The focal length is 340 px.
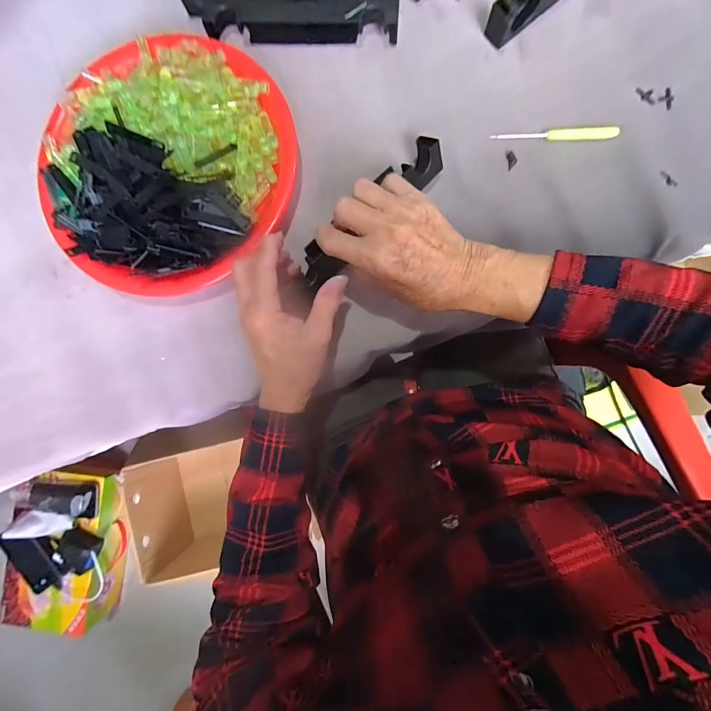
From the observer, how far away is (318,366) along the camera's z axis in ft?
0.94

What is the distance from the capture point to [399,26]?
0.35 m

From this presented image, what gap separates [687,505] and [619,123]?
34.5 centimetres

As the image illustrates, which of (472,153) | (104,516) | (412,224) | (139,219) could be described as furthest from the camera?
(104,516)

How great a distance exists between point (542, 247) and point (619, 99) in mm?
165

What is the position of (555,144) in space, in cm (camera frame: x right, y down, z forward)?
(19.5, -20.5, 33.2)

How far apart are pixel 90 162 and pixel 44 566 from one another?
90.7 centimetres

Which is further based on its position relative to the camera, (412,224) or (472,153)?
(472,153)

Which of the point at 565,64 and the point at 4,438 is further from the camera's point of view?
the point at 4,438

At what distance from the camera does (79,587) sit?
75.6cm

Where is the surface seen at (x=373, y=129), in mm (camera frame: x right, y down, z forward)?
(19, -234, 353)

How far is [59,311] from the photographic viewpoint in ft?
1.21

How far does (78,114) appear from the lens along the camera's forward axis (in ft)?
1.12

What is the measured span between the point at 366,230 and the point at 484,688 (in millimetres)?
264

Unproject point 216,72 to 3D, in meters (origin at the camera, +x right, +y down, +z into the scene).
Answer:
(-0.138, -0.279, 0.337)

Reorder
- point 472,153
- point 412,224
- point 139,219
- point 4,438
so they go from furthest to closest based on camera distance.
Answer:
point 4,438 → point 472,153 → point 139,219 → point 412,224

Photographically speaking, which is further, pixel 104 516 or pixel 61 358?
pixel 104 516

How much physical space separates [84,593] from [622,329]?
1088 millimetres

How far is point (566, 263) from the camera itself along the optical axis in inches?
9.72

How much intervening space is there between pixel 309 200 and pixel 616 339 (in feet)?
0.96

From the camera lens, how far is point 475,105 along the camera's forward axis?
341 mm

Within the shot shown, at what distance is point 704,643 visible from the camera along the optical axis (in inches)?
5.42

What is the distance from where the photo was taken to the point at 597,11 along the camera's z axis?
338 mm
